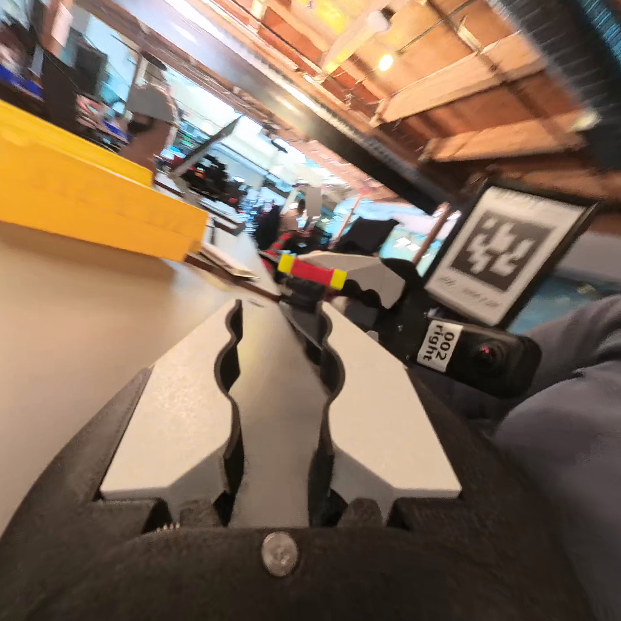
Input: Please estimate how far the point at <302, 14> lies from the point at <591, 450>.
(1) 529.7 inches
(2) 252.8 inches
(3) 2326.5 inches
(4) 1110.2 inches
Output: (2)
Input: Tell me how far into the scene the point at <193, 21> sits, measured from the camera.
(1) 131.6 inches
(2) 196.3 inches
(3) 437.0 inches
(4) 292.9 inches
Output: (2)
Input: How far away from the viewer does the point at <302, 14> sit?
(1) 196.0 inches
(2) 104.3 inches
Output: (1)
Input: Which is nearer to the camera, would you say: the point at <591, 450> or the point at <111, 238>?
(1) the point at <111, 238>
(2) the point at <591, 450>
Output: (2)
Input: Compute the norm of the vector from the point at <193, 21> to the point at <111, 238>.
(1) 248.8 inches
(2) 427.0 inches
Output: (1)
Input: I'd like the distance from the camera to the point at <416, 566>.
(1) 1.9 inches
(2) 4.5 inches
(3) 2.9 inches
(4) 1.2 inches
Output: (1)
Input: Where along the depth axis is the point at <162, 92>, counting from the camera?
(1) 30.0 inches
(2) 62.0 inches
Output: (2)
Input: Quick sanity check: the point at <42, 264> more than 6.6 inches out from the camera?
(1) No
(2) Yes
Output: (2)
